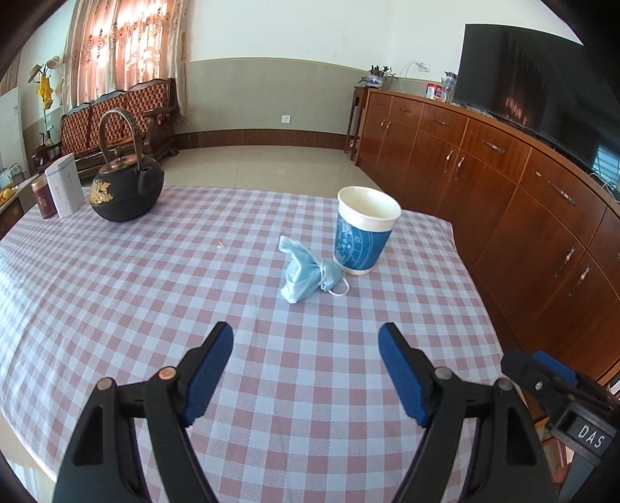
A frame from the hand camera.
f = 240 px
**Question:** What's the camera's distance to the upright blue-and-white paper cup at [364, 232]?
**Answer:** 22.6 cm

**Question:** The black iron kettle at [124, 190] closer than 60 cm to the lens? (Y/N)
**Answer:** Y

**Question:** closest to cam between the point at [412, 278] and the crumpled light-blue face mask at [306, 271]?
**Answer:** the crumpled light-blue face mask at [306, 271]

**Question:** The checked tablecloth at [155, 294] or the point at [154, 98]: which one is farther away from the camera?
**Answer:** the point at [154, 98]

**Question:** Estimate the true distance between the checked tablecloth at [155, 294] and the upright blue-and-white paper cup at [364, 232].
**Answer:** 23.2 cm

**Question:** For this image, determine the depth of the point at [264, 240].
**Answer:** 31.0 cm

